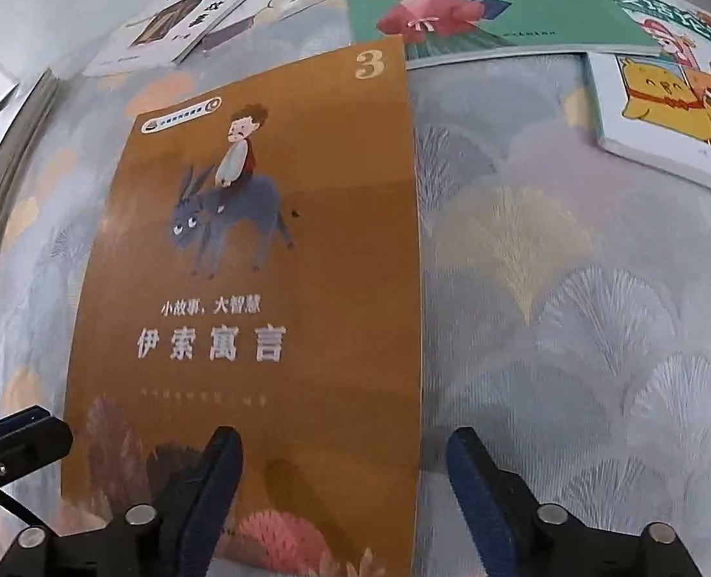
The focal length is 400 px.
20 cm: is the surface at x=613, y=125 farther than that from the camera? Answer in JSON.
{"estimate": false}
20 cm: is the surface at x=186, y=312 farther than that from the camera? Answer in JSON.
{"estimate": false}
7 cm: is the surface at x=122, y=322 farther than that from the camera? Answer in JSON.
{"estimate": true}
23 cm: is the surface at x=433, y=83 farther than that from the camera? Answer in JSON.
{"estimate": false}
